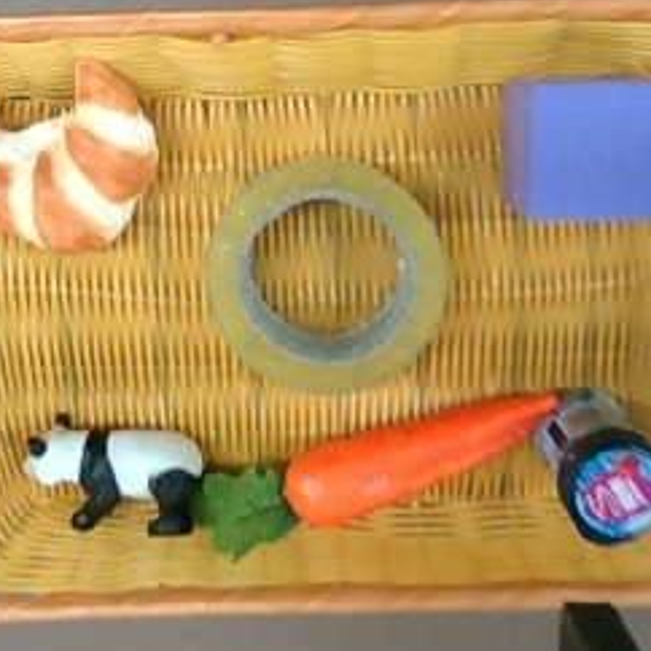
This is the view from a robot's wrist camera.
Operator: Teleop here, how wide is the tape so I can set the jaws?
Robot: about 110 mm
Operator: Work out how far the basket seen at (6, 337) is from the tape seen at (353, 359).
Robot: about 181 mm
